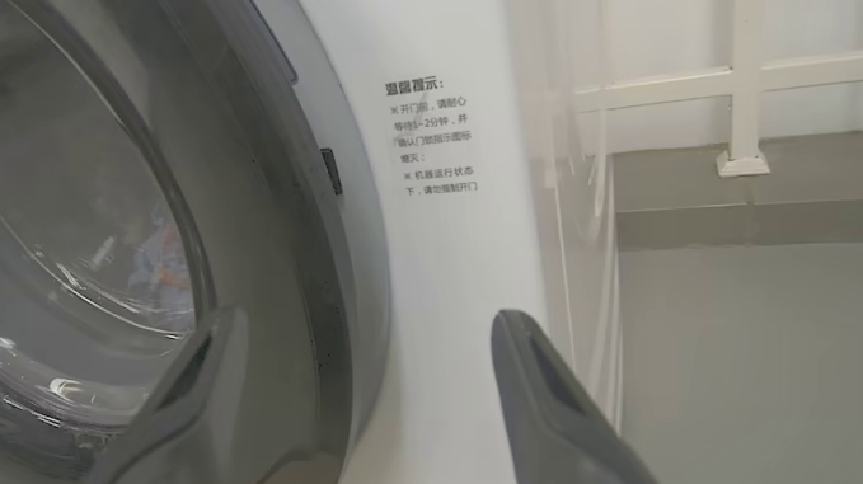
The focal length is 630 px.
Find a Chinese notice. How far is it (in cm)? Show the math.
Location: (434, 141)
Edges: (424, 78), (438, 196)
Span in pixels = √((438 − 424)² + (196 − 78)²) = 119 px
Physical span ≈ 4.5 cm
Distance from the camera = focal length × physical span ÷ span in pixels = 630 × 4.5 ÷ 119 = 23.8 cm
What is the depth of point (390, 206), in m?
0.260
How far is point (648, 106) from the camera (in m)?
1.098
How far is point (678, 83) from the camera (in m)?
1.028
